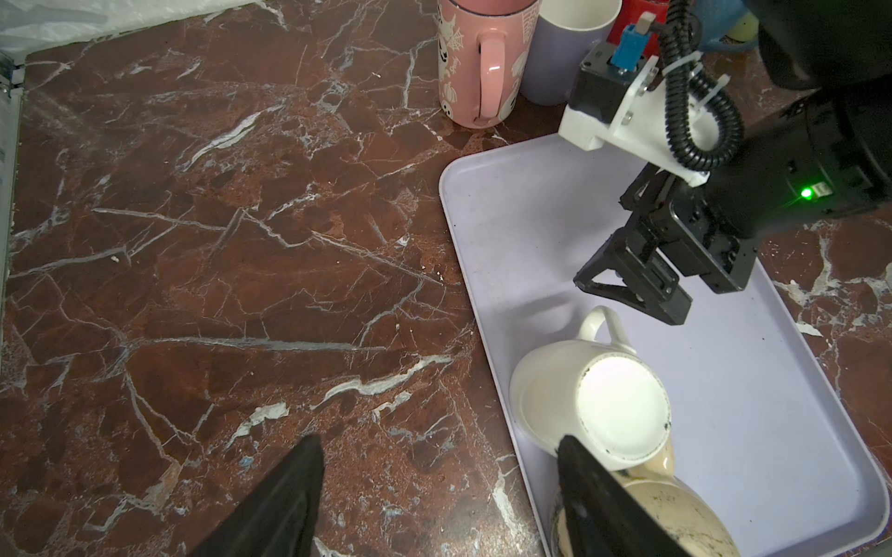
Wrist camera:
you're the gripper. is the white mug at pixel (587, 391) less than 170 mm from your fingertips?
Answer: Yes
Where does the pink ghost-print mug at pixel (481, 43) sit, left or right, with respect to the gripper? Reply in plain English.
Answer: Right, no doubt.
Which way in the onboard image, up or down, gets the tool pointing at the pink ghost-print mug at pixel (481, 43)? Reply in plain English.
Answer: Up, in the camera frame.
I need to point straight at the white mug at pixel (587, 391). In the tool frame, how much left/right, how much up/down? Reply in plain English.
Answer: It's 80 mm to the right and 42 mm down in the gripper's frame.
